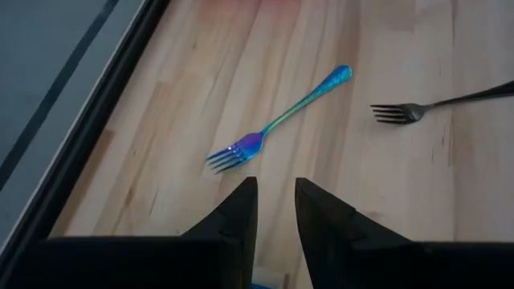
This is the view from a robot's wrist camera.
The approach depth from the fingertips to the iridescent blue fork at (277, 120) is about 189 millimeters.
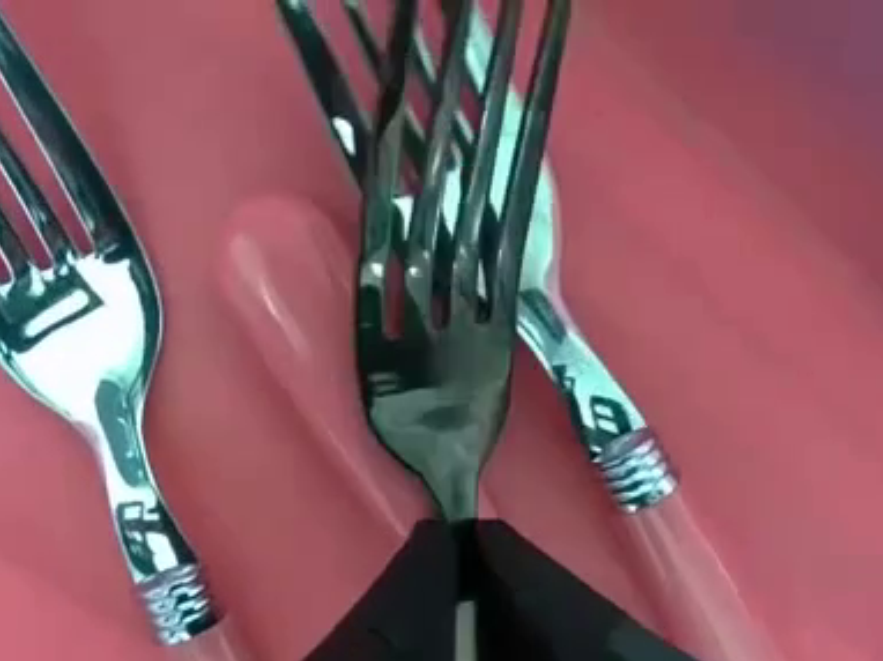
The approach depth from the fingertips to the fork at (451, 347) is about 6 millimeters.
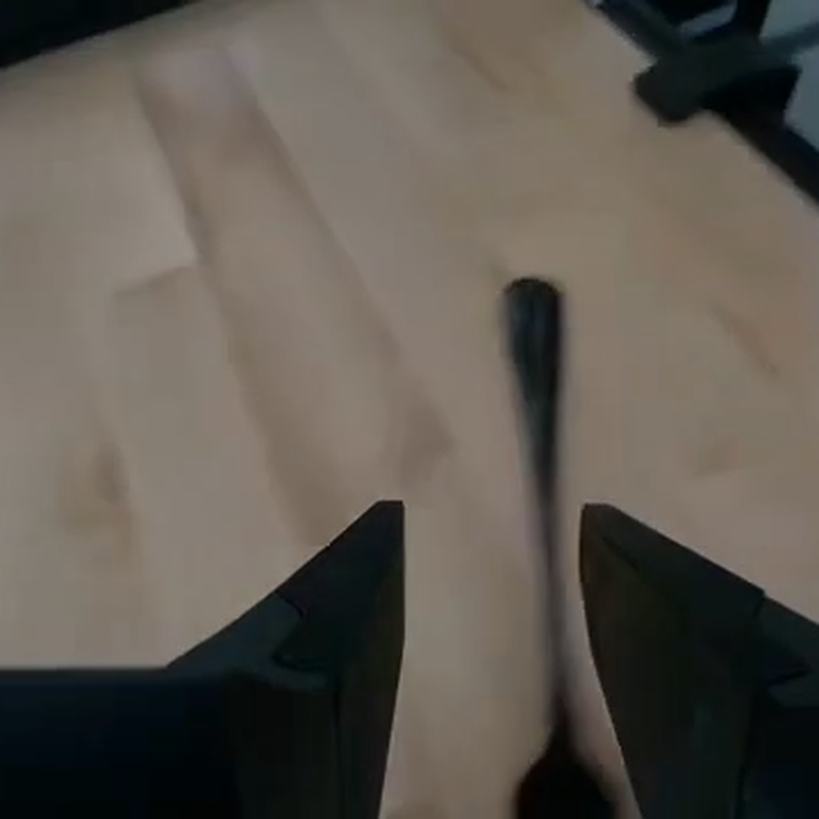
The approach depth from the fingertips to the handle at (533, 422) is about 105 millimeters.
